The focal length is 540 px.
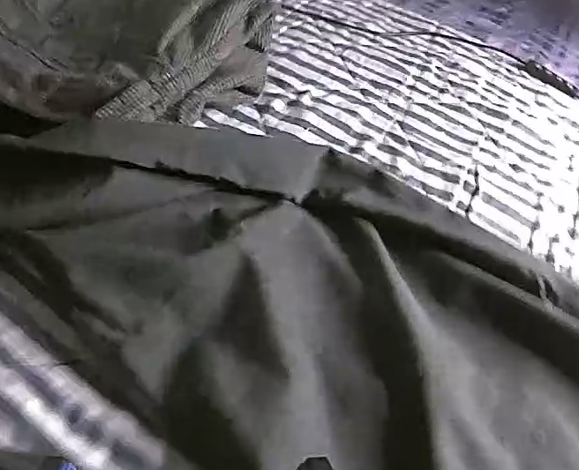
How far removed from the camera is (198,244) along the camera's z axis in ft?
1.024

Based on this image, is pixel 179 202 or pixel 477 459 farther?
pixel 179 202

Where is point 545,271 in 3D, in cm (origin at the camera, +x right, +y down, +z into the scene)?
(17.7, 1.8, 34.4)

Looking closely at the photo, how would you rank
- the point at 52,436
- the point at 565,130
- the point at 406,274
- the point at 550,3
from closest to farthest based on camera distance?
the point at 52,436, the point at 406,274, the point at 565,130, the point at 550,3

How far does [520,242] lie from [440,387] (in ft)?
0.523

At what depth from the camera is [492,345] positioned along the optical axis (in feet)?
0.974

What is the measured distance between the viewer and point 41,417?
236 mm

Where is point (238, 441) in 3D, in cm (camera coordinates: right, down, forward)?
(-2.2, 9.5, 23.7)

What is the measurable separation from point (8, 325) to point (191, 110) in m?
0.192

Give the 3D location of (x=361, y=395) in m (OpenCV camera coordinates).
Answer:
(0.038, 0.078, 0.262)

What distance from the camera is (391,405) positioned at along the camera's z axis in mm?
261

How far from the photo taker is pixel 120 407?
0.245 meters

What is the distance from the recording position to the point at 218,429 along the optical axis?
9.46 inches

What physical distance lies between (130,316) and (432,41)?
48.8 cm

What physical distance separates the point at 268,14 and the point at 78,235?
252 mm

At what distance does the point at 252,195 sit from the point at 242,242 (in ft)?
0.131

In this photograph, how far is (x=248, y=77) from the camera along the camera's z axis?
41.1cm

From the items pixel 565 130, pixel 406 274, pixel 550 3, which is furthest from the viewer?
pixel 550 3

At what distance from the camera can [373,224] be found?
0.344m

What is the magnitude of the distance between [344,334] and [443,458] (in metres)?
0.084

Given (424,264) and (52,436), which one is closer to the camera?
(52,436)

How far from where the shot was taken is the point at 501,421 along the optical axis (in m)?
0.263

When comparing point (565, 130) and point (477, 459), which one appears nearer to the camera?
point (477, 459)
